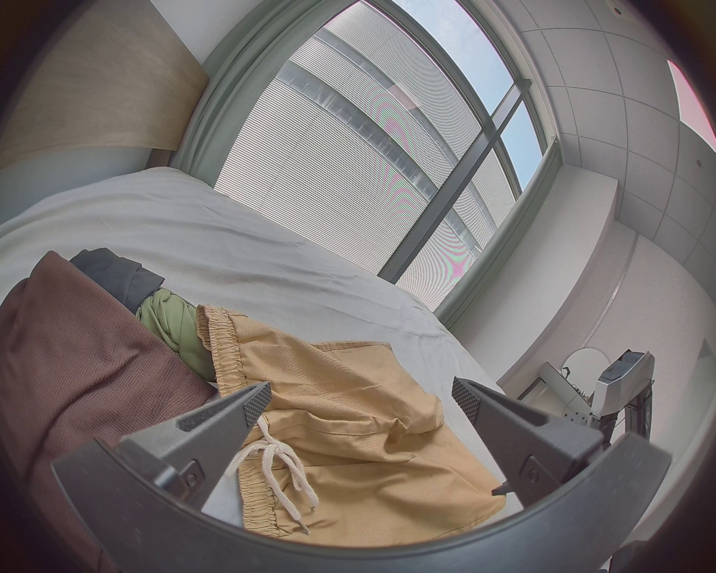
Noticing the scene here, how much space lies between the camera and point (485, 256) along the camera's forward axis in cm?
164.9

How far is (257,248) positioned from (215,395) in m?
0.482

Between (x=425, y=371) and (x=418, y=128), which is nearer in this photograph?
(x=425, y=371)

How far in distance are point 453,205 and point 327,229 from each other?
40.57 inches

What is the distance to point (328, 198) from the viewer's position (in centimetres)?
115.4

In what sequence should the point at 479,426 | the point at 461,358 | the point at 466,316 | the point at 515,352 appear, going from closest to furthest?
the point at 479,426, the point at 461,358, the point at 515,352, the point at 466,316

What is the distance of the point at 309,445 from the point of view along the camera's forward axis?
0.163 metres

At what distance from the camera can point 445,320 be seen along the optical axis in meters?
1.883

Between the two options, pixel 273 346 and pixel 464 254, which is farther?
pixel 464 254

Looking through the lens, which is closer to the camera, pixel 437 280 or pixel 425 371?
pixel 425 371

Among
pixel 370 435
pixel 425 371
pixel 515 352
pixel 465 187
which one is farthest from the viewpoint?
pixel 515 352

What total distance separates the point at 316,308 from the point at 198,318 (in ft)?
1.024

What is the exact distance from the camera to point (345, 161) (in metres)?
1.063

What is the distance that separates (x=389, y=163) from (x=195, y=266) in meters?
1.285

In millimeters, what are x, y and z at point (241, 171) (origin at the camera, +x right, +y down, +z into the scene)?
(-645, -637, 871)

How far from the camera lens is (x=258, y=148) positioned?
844mm

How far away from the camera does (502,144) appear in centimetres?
121.8

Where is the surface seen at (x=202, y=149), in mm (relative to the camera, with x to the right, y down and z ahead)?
(-741, -654, 638)

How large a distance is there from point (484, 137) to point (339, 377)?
2005 mm

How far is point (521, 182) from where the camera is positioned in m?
1.532

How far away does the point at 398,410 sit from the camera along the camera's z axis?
0.246 metres

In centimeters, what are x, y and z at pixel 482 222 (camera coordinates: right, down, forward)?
(120.8, -62.8, 162.1)

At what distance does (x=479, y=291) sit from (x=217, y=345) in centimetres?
220.6
